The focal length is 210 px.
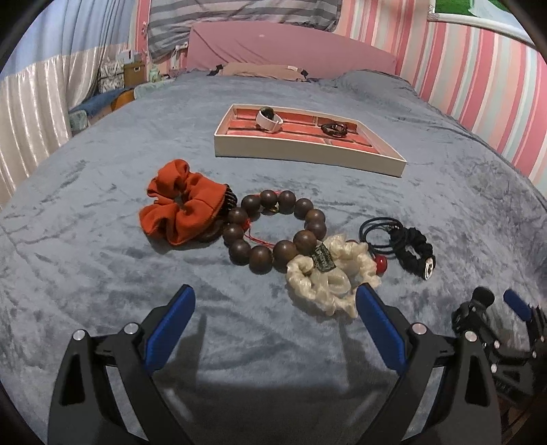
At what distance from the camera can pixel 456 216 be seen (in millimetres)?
279

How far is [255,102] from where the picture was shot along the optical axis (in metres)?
0.610

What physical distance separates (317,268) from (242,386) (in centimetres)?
10.7

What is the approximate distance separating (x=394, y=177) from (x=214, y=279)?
34.3 cm

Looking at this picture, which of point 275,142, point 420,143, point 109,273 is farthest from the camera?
point 420,143

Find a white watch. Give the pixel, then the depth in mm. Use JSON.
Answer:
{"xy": [268, 120], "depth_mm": 374}

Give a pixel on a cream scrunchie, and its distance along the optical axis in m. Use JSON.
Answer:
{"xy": [328, 281], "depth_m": 0.156}

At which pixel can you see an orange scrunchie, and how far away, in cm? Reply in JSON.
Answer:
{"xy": [178, 209], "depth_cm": 16.6}

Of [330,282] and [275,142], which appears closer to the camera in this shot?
[330,282]

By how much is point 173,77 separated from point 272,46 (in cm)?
94.3

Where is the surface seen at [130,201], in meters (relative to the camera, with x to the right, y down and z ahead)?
(-0.173, -0.028, 0.209)

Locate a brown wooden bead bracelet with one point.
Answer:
(274, 233)

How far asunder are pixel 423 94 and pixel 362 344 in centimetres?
201.2

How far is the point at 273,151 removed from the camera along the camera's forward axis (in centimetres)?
30.0

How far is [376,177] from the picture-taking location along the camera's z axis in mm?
319

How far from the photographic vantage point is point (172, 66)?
57.71 inches

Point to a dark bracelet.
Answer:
(334, 129)

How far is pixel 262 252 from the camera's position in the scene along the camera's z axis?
6.46 inches

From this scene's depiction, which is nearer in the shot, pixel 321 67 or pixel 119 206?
pixel 119 206

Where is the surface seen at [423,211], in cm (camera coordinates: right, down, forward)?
(23.5, -2.1, 27.2)

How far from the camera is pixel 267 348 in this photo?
124 millimetres

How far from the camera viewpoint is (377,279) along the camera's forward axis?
0.451 feet
